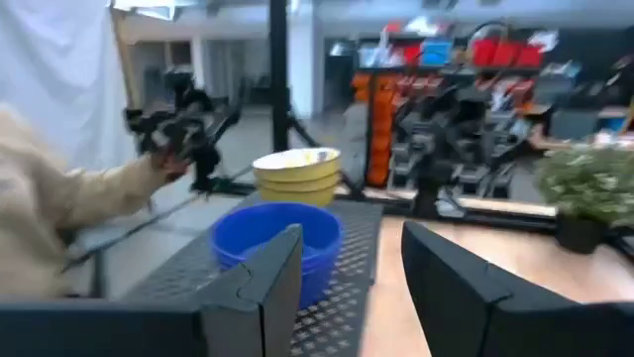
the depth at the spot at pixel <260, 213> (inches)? 13.6 inches
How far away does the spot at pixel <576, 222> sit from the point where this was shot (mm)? 594 millimeters
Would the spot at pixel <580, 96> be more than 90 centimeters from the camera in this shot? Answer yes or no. Yes
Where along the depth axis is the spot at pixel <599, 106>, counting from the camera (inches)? 80.3 inches
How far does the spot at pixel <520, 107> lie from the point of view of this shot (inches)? 84.4 inches
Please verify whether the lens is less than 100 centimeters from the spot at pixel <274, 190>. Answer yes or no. Yes
